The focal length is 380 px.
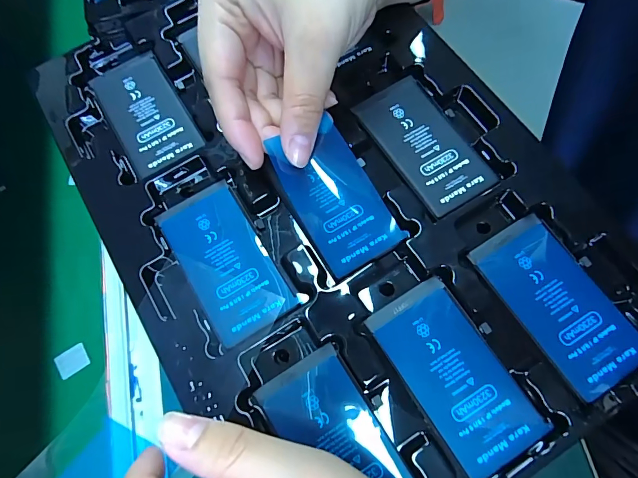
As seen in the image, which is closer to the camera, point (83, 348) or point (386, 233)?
point (386, 233)

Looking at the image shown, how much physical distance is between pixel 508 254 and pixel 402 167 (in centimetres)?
7.3

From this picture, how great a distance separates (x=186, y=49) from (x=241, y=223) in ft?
0.421

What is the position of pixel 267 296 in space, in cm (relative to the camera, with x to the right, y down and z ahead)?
(-2.6, 3.0, 19.3)

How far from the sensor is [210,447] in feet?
0.419

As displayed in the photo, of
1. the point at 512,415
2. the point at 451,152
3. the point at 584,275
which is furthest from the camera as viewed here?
the point at 451,152

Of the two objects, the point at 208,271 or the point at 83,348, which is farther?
the point at 83,348

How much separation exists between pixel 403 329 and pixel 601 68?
0.181 meters

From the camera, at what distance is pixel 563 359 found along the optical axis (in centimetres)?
17.2

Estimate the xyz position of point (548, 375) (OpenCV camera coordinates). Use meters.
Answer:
(0.105, 0.063, 0.168)

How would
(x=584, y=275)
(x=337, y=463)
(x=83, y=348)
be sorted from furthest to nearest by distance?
(x=83, y=348) > (x=584, y=275) > (x=337, y=463)

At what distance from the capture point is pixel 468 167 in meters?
0.211

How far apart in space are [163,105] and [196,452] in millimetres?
197

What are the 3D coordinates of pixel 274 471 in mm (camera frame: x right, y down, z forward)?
(-15, 77, 122)

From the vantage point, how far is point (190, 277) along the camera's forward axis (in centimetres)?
19.9

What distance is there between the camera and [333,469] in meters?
0.129

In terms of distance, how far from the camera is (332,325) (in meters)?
0.184

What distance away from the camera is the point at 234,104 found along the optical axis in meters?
0.183

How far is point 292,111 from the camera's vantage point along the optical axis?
18.5 centimetres

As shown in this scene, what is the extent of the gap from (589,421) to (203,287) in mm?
191

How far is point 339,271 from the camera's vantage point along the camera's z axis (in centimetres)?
19.6

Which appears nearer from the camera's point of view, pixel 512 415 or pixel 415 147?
pixel 512 415

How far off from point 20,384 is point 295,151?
30.8 centimetres
